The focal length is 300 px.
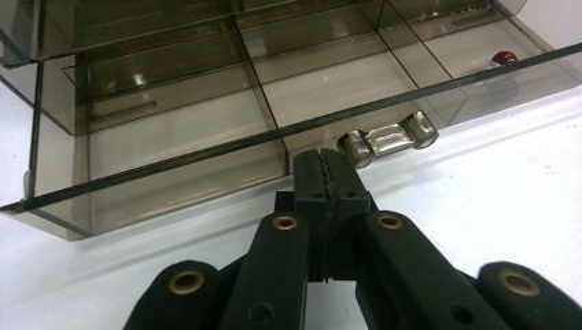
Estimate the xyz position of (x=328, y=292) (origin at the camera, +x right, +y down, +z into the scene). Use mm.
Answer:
(12, 42, 98)

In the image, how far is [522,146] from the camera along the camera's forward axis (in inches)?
4.91

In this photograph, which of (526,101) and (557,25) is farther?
(557,25)

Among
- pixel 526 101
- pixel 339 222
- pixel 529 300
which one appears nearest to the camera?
pixel 529 300

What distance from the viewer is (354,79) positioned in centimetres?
14.2

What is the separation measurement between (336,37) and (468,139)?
0.263ft

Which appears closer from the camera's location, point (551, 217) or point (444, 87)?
point (444, 87)

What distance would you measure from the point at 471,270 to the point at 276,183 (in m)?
0.074

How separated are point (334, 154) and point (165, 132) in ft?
0.254

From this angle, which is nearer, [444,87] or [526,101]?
[444,87]

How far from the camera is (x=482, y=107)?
11.0 cm

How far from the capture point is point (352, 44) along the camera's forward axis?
0.497 ft

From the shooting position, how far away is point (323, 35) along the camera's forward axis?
0.498ft

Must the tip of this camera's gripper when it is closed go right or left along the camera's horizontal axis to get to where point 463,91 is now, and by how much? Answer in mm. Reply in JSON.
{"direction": "right", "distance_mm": 43}

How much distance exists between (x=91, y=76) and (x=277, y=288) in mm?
140

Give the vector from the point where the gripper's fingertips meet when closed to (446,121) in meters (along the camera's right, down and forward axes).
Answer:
(0.052, -0.025, 0.004)

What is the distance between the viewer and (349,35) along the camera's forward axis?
0.506 feet

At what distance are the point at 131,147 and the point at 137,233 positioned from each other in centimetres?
3.7

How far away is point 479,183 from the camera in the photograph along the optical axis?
117mm

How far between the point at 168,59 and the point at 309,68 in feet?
0.220

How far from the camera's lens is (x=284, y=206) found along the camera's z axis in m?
0.078

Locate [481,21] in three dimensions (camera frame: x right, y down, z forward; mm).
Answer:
(104, -78, 161)

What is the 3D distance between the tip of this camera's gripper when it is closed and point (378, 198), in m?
0.024

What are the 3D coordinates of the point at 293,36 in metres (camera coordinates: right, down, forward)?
(0.001, -0.064, 0.149)

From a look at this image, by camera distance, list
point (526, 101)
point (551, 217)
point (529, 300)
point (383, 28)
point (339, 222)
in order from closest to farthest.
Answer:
point (529, 300) → point (339, 222) → point (551, 217) → point (526, 101) → point (383, 28)

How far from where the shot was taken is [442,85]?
3.40 inches

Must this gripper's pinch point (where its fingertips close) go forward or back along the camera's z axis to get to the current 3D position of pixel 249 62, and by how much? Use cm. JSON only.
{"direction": "forward", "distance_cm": 2.3}
